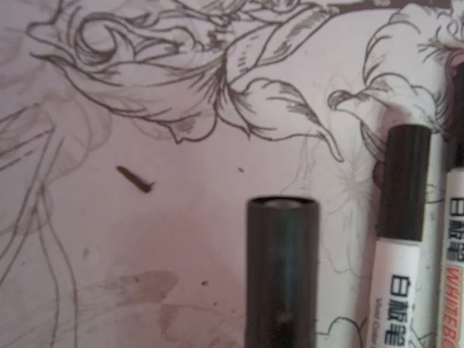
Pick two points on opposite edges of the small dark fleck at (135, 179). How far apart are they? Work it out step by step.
Real span ≈ 1.1 cm
Edge pixels: (117, 170), (152, 189)
Apparent span = sqrt((152 - 117)^2 + (189 - 170)^2) = 40 px
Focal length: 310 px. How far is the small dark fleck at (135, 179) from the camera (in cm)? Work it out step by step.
Depth = focal length * real span / apparent span = 310 * 1.1 / 40 = 8.5 cm
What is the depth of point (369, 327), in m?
0.101
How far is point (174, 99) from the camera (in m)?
0.091
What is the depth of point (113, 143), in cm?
8.7
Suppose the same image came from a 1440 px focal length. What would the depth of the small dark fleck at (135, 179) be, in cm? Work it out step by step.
Depth = focal length * real span / apparent span = 1440 * 1.1 / 40 = 39.6 cm
